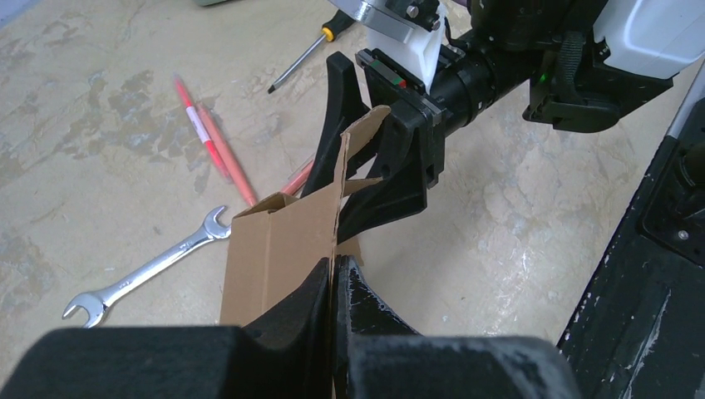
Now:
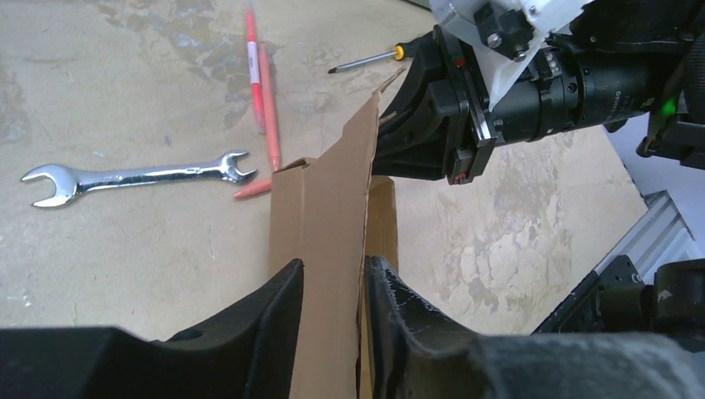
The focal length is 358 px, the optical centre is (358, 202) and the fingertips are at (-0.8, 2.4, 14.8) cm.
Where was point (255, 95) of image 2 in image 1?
[211, 151]
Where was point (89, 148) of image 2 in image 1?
[101, 268]
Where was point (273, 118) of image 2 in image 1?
[235, 163]
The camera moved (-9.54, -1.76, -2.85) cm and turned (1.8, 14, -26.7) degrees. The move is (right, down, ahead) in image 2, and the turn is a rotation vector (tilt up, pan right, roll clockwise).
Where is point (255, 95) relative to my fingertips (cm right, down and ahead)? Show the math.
Same point in image 1: (211, 151)
Lens distortion: small
With the camera's turn undone = (211, 151) rotated by (-1.8, -14, 26.7) degrees = (144, 66)
Parallax in x = 144 - 255 = -111 px
Pixels from centre = 144 - 358 = -214 px
Depth = (focal length * move right - pixels from centre * move ahead) / parallax = (358 * (-9.54) - (-214) * (-2.85)) / (-111) = (-3415.32 - 609.9) / (-111) = -4025.22 / (-111) = 36.3 cm
Right of the camera = (x - centre x) * depth / focal length = (255 - 358) * 36.3 / 358 = -10.4 cm
Down from the camera = (y - centre y) * depth / focal length = (95 - 202) * 36.3 / 358 = -10.8 cm
Offset = (right, down, depth) - fingertips = (-10.4, -10.8, 36.3) - (-0.8, 2.4, 14.8) = (-9.6, -13.2, 21.5) cm
Between the fingers? no
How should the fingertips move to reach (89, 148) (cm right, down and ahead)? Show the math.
Same point in image 1: (101, 268)
Lens distortion: small
With the camera's turn undone = (101, 268) rotated by (-1.8, -14, 26.7) degrees = (-68, 119)
Parallax in x = -68 - 89 = -157 px
Pixels from centre = -68 - 358 = -426 px
Depth = (focal length * move right - pixels from centre * move ahead) / parallax = (358 * (-9.54) - (-426) * (-2.85)) / (-157) = (-3415.32 - 1214.1) / (-157) = -4629.42 / (-157) = 29.5 cm
Right of the camera ~ -22.4 cm
Down from the camera ~ -4.5 cm
Offset = (right, down, depth) - fingertips = (-22.4, -4.5, 29.5) - (-0.8, 2.4, 14.8) = (-21.6, -6.9, 14.7) cm
Between the fingers? no
